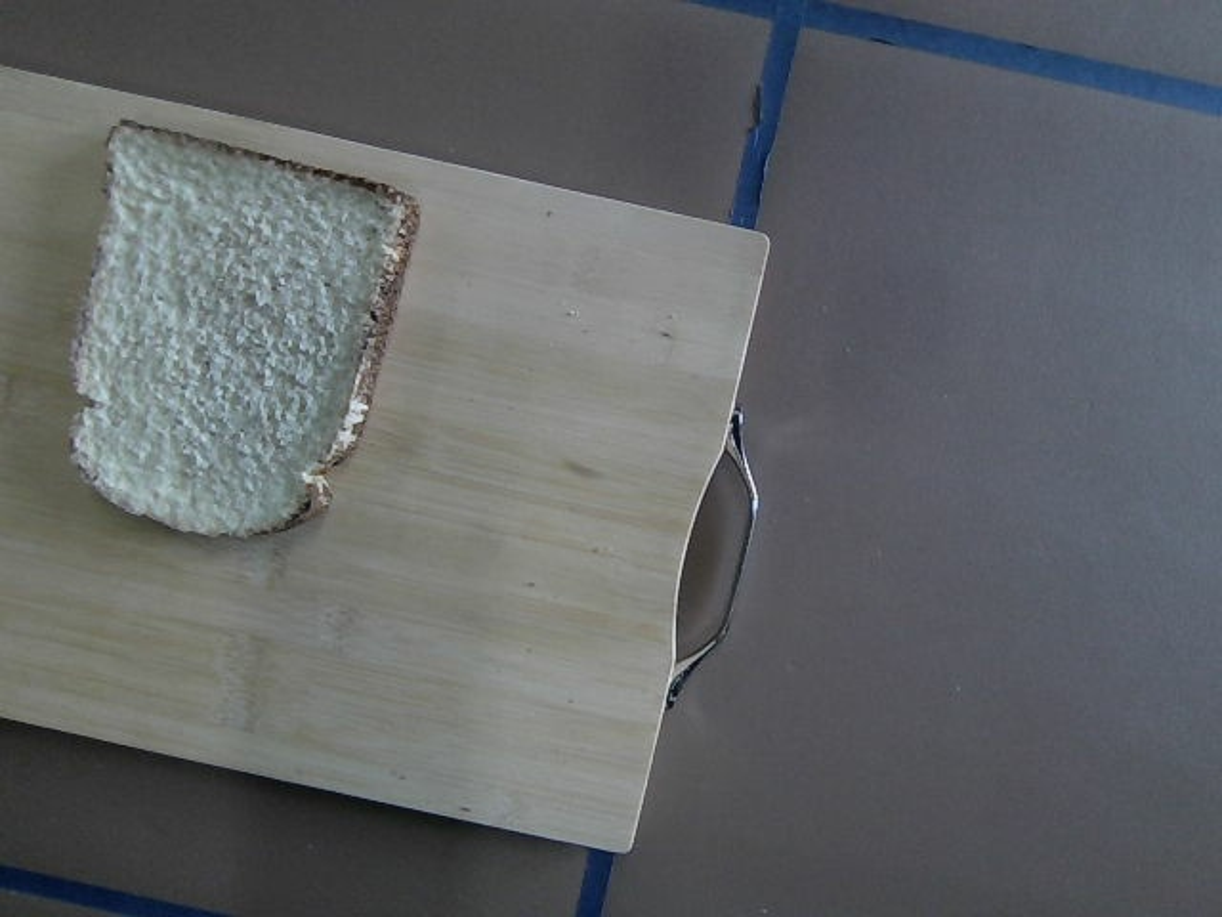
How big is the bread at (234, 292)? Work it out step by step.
Real size ≈ 14.0 cm
Opposite edges: (175, 528), (269, 158)
Size in pixels = √((269 − 175)² + (528 − 158)²) = 382 px
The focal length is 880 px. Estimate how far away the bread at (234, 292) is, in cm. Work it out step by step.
Depth = focal length × real size ÷ size in pixels = 880 × 14.0 ÷ 382 = 32.3 cm
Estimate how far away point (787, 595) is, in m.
0.343
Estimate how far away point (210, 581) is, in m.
0.329
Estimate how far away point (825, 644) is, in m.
0.344
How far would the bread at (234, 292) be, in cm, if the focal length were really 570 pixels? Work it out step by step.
Depth = focal length × real size ÷ size in pixels = 570 × 14.0 ÷ 382 = 20.9 cm
